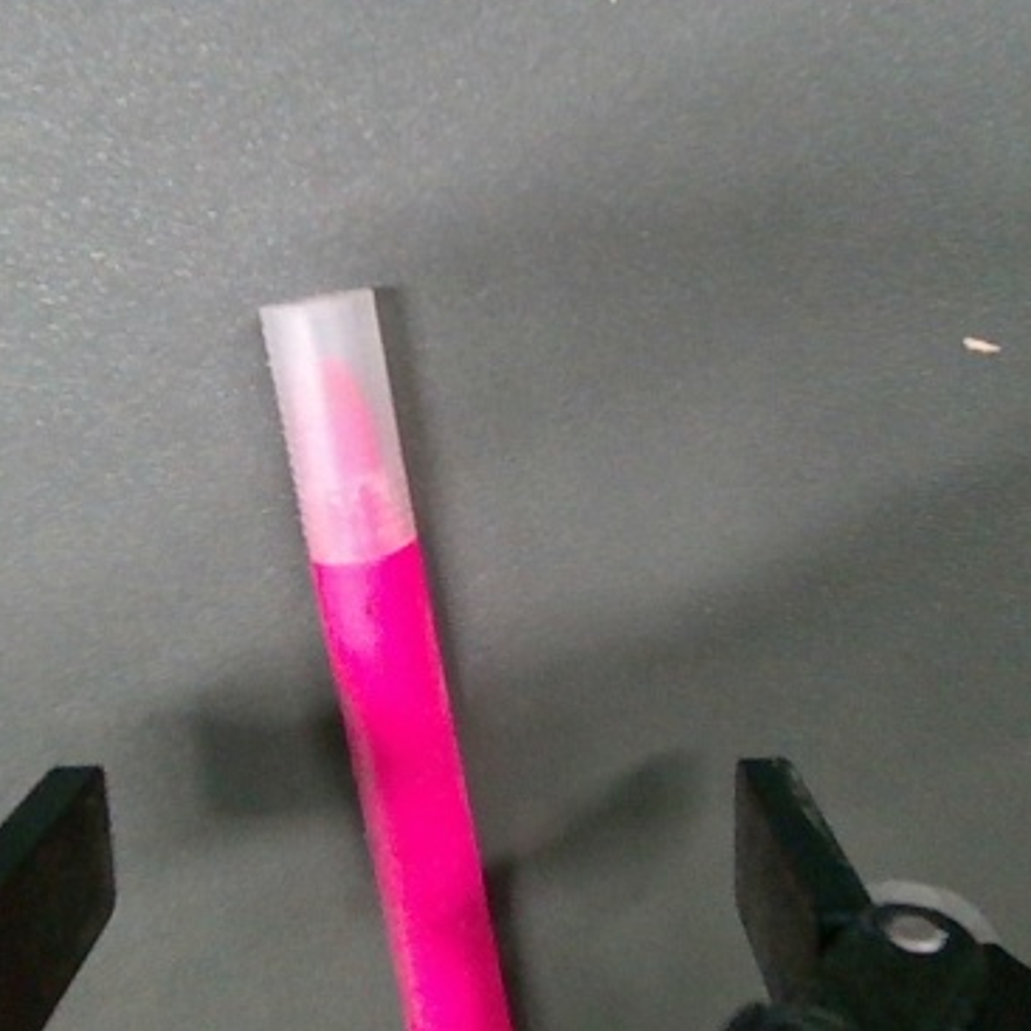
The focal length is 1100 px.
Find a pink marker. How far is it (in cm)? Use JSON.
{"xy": [328, 361], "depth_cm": 15.0}
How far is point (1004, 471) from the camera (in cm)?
16.0
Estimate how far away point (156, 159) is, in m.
0.15
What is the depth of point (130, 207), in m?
0.15
